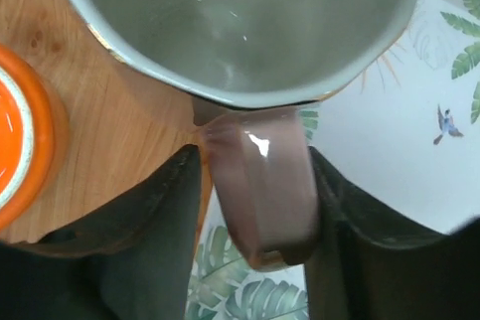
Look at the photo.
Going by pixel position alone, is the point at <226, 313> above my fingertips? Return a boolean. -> False
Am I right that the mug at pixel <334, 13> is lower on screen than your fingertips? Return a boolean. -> False
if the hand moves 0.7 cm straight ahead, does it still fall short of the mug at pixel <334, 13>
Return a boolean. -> True
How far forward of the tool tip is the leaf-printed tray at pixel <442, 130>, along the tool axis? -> Approx. 11.6 cm
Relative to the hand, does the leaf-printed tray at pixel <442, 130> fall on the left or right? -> Right
